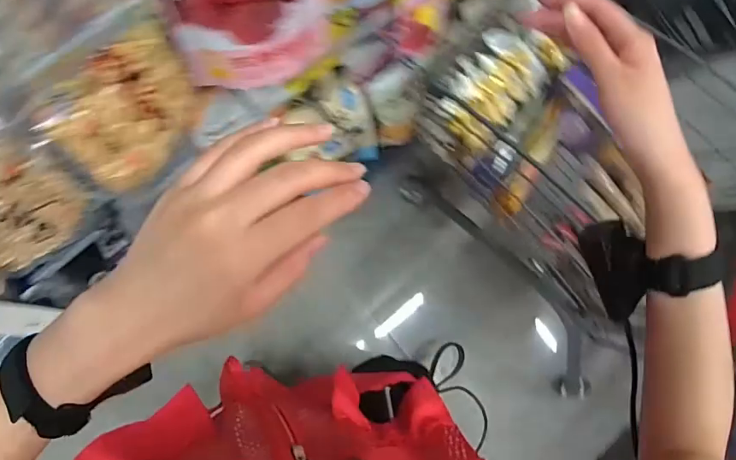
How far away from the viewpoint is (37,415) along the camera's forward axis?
0.770 ft

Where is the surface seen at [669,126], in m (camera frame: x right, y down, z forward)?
(0.189, -0.064, 0.283)

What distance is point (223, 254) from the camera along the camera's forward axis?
0.750ft

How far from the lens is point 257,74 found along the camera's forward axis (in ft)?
1.877

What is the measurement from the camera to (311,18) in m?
0.549

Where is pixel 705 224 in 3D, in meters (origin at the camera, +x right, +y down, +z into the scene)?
(0.220, -0.006, 0.290)

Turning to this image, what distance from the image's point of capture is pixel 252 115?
25.39 inches

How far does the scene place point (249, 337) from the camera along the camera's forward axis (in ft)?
4.284

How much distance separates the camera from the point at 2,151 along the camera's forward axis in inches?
14.24

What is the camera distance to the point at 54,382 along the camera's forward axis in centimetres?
23.2

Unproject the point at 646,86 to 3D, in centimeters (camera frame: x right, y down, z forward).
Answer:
(17.2, -8.6, 28.1)

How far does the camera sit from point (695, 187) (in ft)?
0.937
